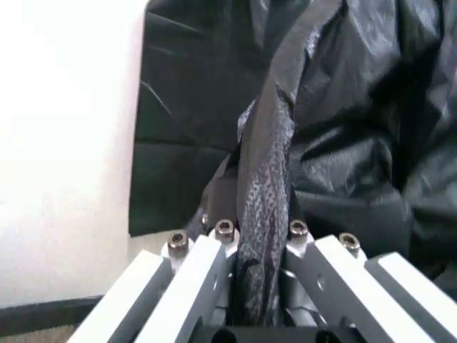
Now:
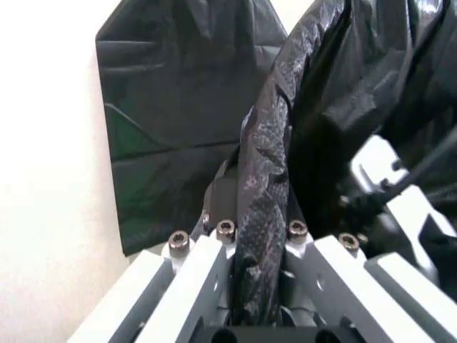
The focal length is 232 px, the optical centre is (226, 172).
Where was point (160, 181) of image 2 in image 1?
[178, 172]
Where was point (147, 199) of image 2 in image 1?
[162, 186]
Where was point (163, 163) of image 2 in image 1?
[185, 155]
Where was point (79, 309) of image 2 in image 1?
[71, 268]
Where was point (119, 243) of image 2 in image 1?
[123, 216]
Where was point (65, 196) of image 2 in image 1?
[77, 159]
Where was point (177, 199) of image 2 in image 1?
[191, 192]
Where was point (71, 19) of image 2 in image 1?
out of view
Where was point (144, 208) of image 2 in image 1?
[158, 193]
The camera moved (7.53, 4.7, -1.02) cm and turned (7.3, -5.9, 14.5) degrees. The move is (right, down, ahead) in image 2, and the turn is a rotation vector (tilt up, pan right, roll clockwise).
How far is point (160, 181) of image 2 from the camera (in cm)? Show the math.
Same point in image 1: (178, 172)
Lens distortion: small
Without the rotation = (178, 172) rotated by (-7.3, 5.9, -14.5) degrees = (207, 210)
Disparity in x = 207 - 160 = 47 px
Pixels from centre = 207 - 226 = -19 px
Depth = (focal length · move right - pixels from centre · move ahead) / disparity = (232 · 7.53 - (-19) · (-1.02)) / 47 = (1746.96 - 19.38) / 47 = 1727.58 / 47 = 36.8 cm
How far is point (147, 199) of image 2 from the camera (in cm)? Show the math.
Same point in image 1: (162, 186)
Lens distortion: small, but non-square pixels can throw off triangulation
Estimated depth ≈ 35.9 cm
